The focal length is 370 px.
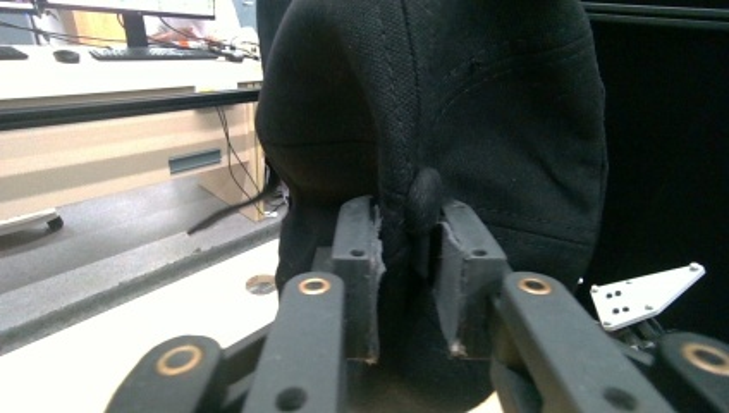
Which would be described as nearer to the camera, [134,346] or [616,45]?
[134,346]

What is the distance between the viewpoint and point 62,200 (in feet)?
4.159

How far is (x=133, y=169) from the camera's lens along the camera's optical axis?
139.8cm

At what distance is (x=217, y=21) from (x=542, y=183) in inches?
83.16

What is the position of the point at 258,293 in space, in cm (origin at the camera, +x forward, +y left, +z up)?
(52.8, 15.0, -12.2)

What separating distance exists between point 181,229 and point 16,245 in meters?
0.651

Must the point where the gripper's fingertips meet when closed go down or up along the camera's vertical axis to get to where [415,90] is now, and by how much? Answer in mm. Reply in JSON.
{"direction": "up", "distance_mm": 36}

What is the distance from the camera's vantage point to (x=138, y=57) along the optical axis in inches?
58.21

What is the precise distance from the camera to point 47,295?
4.486 ft

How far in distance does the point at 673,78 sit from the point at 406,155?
1.088 metres

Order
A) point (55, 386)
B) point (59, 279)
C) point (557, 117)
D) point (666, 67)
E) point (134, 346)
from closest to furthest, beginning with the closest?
point (557, 117)
point (55, 386)
point (134, 346)
point (666, 67)
point (59, 279)

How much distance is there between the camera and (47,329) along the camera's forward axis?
123.8 centimetres

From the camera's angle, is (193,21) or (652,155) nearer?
(652,155)

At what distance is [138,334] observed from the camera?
1.462 ft

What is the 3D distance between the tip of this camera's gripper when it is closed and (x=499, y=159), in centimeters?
6.2

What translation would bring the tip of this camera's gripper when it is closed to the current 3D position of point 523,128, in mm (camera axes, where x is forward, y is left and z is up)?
(34, -53, 39)

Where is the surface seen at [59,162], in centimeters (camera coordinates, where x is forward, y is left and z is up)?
(121.9, 100.6, 14.6)

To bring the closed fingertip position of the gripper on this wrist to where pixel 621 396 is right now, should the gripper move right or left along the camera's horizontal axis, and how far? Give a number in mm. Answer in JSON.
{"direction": "right", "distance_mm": 23}

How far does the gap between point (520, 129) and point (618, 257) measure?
3.738 ft

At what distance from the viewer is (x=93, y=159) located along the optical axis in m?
1.290

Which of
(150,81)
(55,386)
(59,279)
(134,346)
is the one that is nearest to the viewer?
(55,386)

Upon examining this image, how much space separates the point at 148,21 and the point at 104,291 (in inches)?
46.69

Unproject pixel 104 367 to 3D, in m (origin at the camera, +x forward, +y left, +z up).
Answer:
(0.403, 0.284, -0.175)

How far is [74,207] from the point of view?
1923 millimetres

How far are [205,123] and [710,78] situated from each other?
1.598 meters

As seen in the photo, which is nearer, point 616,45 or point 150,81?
point 616,45

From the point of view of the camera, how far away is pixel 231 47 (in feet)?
5.997
